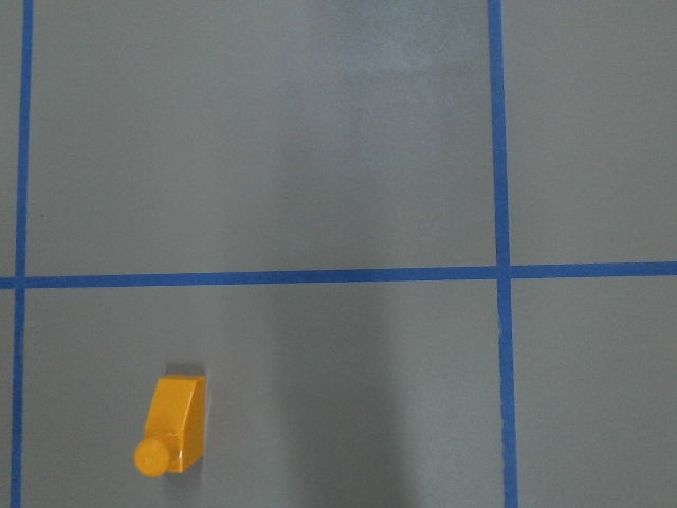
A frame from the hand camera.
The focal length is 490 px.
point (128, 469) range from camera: 39.7 centimetres
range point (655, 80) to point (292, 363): 34.1 centimetres
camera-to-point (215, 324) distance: 39.2 centimetres
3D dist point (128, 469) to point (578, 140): 43.4 centimetres
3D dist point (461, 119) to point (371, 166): 7.7 centimetres
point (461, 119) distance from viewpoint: 37.2 centimetres
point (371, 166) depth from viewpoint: 38.0 centimetres
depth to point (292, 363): 38.2 centimetres
